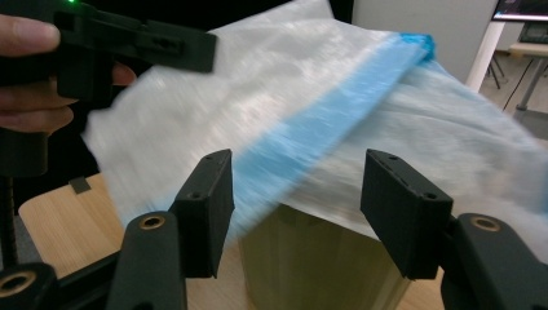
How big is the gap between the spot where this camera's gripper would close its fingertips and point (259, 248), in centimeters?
12.0

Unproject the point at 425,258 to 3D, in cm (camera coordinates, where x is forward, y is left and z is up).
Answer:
(7.1, -3.9, -2.6)

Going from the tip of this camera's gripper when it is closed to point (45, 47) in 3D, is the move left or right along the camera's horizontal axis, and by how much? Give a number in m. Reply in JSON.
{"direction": "left", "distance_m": 0.124}

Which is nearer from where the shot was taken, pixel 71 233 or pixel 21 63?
pixel 21 63

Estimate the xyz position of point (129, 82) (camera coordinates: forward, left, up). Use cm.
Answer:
(19.2, 9.8, 5.1)

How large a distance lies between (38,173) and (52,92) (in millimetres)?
58

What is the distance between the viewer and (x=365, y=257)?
0.542 ft

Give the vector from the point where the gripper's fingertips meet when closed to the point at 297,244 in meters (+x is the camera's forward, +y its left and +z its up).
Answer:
(0.068, -0.007, -0.049)

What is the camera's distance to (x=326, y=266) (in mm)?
180

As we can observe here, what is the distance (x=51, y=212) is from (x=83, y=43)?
0.348 metres

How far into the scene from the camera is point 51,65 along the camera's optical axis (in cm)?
16.2

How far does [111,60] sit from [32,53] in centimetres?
3.9

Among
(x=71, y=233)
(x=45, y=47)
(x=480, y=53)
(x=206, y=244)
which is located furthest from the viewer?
(x=480, y=53)

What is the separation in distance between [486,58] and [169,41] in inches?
87.92

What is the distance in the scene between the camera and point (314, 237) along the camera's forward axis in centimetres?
17.0

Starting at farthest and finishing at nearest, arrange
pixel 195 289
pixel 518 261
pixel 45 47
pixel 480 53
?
pixel 480 53 → pixel 195 289 → pixel 45 47 → pixel 518 261

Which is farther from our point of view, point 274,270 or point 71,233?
point 71,233

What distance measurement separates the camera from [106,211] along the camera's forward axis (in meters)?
0.394

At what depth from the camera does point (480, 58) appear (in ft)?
5.294

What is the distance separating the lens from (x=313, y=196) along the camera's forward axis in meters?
0.150

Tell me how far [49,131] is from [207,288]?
0.206 m

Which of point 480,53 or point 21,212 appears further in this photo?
point 480,53

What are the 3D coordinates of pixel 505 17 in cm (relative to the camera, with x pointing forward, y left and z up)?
(140.8, -117.8, 69.8)

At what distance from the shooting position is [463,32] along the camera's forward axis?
4.893ft

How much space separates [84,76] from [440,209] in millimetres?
183

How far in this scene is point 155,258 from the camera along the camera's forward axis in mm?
56

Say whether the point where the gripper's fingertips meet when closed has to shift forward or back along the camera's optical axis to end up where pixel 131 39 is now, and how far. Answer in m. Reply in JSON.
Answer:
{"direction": "forward", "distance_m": 0.044}
